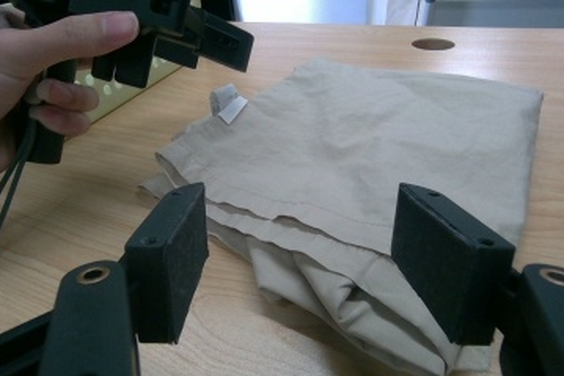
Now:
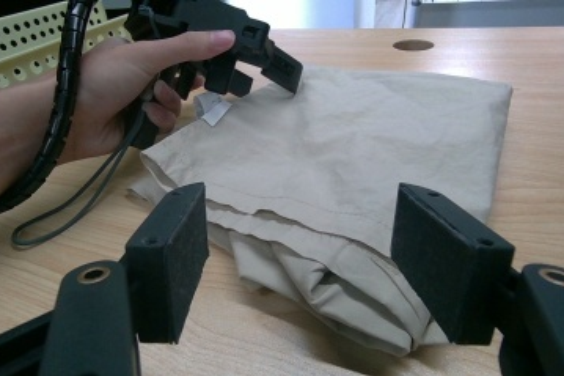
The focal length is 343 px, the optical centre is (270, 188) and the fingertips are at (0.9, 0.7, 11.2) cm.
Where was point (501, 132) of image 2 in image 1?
[533, 141]
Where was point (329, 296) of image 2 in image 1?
[357, 314]
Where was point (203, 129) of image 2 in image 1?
[219, 127]
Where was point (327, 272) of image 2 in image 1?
[355, 288]
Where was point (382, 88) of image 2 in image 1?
[405, 90]
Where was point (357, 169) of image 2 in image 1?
[382, 176]
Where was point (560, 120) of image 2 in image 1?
out of view
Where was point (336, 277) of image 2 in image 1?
[365, 294]
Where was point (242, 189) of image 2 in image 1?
[260, 192]
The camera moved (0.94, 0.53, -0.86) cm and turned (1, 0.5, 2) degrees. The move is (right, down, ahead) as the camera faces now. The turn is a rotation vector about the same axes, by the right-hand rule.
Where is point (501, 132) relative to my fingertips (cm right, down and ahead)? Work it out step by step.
In image 1: (533, 141)
Lens distortion: small
Without the rotation = (533, 141) rotated by (-1, -0.5, -2) degrees = (526, 138)
Disparity in x = 526 − 501 = 25 px
Pixels from centre = 526 − 270 = 256 px
Depth = (focal length × move right − pixels from centre × move ahead) / disparity = (343 × 0.94 − 256 × (-0.86)) / 25 = (322.42 − (-220.16)) / 25 = 542.58 / 25 = 21.7 cm
Right of the camera ≈ 14.8 cm
Down from the camera ≈ -3.5 cm
From the fingertips = (right, down, depth) − fingertips = (14.8, -3.5, 21.7) − (0.9, 0.7, 11.2) = (13.9, -4.2, 10.5) cm
Between the fingers? no
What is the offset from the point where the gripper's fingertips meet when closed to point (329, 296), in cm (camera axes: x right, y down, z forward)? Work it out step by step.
In image 1: (357, 314)
Lens distortion: small
Without the rotation = (357, 314) rotated by (-1, -0.5, -2) degrees = (359, 317)
Disparity in x = 359 − 329 = 30 px
Pixels from centre = 359 − 270 = 89 px
Depth = (focal length × move right − pixels from centre × move ahead) / disparity = (343 × 0.94 − 89 × (-0.86)) / 30 = (322.42 − (-76.54)) / 30 = 398.96 / 30 = 13.3 cm
Right of the camera = (x − centre x) × depth / focal length = (329 − 270) × 13.3 / 343 = 2.3 cm
Down from the camera = (y − centre y) × depth / focal length = (296 − 188) × 13.3 / 343 = 4.2 cm
From the fingertips = (right, down, depth) − fingertips = (2.3, 4.2, 13.3) − (0.9, 0.7, 11.2) = (1.4, 3.5, 2.1) cm
Between the fingers? no
